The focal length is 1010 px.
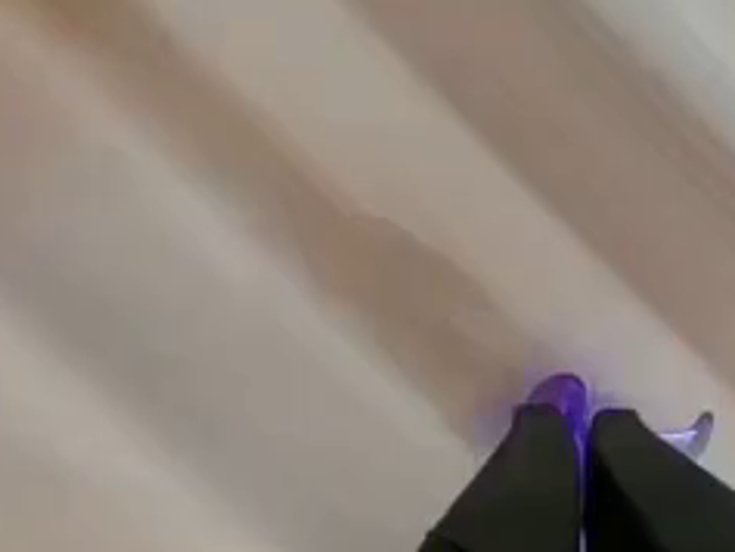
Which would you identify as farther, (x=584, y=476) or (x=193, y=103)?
(x=193, y=103)

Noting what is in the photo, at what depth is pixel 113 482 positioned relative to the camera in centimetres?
20.6

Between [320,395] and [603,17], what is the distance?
0.307ft

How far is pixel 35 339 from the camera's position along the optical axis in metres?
0.20

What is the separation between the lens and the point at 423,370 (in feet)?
0.66

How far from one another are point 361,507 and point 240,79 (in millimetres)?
88

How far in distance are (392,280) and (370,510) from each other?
0.154 feet

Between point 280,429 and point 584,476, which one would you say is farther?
point 280,429

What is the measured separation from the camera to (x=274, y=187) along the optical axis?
7.86 inches

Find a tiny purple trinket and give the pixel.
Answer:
[556,395]

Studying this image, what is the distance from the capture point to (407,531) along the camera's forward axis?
20.4 centimetres

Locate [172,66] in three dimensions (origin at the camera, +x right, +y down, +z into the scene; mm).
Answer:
(-37, -40, 199)

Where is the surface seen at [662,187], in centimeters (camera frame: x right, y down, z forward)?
(5.9, -1.8, 19.5)

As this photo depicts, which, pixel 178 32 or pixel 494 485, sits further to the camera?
pixel 178 32

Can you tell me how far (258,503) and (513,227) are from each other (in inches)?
2.97

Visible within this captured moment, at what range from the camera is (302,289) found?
0.660 ft

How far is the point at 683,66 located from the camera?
19.3 centimetres

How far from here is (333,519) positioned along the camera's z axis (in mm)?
204
